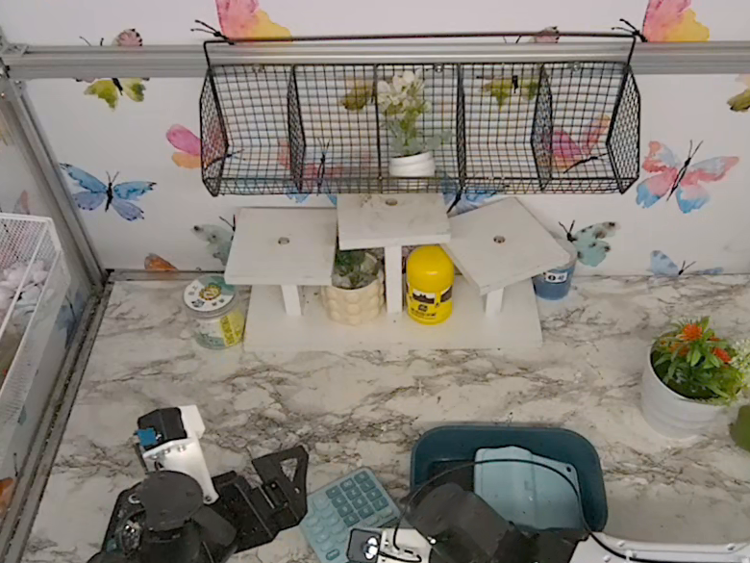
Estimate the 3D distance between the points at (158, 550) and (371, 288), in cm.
63.5
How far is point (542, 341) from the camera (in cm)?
112.7
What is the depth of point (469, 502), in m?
0.650
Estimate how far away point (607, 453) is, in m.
1.019
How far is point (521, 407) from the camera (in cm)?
106.9
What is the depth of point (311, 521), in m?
0.932
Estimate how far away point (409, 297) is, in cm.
112.0
